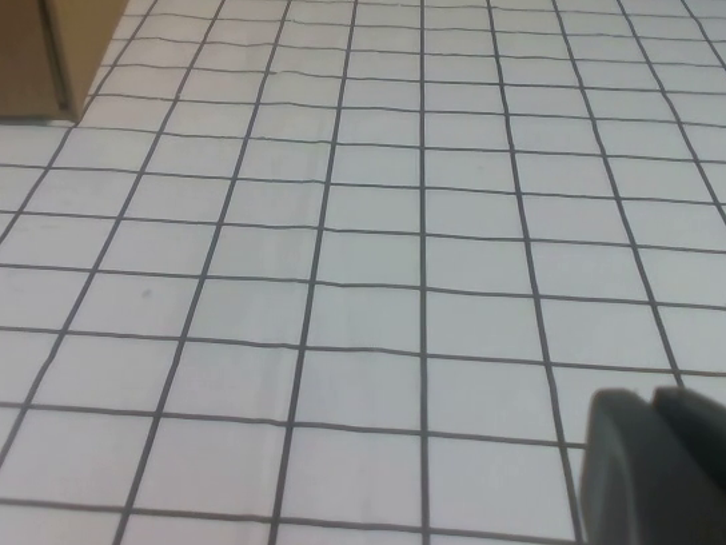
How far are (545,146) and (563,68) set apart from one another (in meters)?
0.10

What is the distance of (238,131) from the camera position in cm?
44.6

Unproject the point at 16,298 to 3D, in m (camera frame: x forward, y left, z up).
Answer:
(0.336, 0.145, -0.011)

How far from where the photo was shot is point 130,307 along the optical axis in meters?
0.33

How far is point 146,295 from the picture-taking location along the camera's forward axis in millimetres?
340

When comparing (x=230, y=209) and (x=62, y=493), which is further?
(x=230, y=209)

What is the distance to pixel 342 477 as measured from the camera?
27.1cm

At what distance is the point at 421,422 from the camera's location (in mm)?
291

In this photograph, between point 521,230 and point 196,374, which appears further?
point 521,230

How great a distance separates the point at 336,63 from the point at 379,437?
0.30 metres

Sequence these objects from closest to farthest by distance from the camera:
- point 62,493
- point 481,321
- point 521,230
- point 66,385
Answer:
point 62,493, point 66,385, point 481,321, point 521,230

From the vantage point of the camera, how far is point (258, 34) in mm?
546

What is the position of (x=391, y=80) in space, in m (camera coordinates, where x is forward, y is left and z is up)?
(0.498, -0.017, 0.117)

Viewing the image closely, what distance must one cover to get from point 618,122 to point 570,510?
268 millimetres

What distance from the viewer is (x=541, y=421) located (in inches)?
11.55

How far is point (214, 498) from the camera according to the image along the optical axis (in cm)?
26.3

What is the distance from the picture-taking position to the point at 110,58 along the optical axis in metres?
0.51

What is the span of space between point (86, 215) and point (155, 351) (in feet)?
0.34

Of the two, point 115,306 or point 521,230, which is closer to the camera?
point 115,306

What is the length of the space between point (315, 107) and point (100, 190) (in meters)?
0.14

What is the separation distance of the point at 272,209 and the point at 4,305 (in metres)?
0.13

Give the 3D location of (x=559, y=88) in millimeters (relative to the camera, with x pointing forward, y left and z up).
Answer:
(493, -118, 110)

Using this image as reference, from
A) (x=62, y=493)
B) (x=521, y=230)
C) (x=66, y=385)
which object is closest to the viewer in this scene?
(x=62, y=493)
